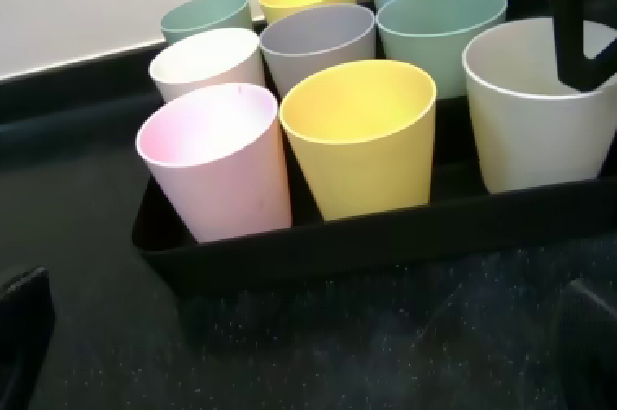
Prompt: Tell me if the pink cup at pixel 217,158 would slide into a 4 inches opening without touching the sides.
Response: Yes.

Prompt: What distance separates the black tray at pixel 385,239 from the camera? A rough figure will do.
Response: It's roughly 26 centimeters from the lens.

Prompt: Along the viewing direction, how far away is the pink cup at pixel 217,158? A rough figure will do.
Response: The pink cup at pixel 217,158 sits about 24 centimeters away.

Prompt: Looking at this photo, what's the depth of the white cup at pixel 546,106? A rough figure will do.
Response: Roughly 23 centimeters.

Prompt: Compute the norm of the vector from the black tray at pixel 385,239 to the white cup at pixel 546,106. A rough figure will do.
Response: They're about 10 centimeters apart.

